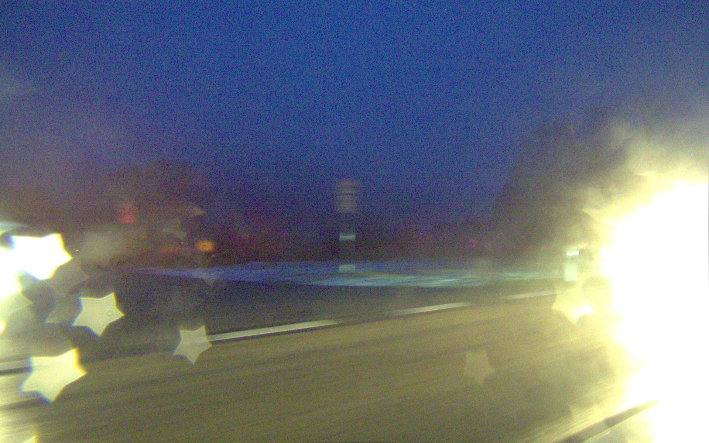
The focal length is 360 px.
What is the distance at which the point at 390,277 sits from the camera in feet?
34.3

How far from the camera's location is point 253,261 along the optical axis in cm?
1926

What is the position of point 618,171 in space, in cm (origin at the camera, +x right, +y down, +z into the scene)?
(2329, -451, 3241)

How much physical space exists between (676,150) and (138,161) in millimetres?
40078

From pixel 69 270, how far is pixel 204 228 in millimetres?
6417

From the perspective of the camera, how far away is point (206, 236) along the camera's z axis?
20.2 metres

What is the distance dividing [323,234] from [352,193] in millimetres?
11466

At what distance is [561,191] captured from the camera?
200 ft

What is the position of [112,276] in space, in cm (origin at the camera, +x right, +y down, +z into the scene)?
(-1437, 297, 2139)

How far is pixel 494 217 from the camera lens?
201 feet

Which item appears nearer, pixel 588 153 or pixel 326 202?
pixel 326 202

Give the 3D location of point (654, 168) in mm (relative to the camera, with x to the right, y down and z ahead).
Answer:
(25572, -4616, 31322)

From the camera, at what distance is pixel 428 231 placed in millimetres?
26552

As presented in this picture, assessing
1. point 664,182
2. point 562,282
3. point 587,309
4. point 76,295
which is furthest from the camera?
point 664,182

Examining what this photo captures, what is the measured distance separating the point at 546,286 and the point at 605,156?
100ft

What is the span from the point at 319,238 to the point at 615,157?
26534mm

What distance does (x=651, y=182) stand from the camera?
3257 cm

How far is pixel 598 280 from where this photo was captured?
987 cm

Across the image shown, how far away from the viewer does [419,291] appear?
809 centimetres

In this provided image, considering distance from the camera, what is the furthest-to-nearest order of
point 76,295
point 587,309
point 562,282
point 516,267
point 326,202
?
point 516,267, point 326,202, point 562,282, point 76,295, point 587,309

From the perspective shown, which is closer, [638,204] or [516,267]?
[516,267]

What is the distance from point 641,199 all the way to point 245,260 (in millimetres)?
32669

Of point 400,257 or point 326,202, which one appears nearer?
point 326,202
